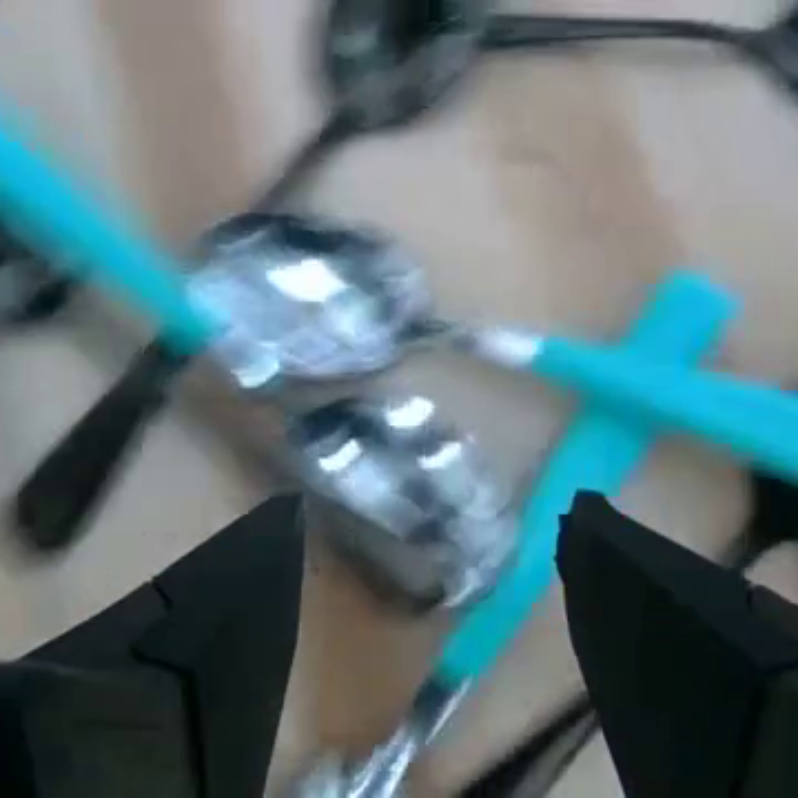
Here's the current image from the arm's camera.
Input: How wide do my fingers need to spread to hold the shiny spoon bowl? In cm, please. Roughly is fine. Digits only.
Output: 4
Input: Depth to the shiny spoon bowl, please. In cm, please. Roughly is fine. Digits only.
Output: 16
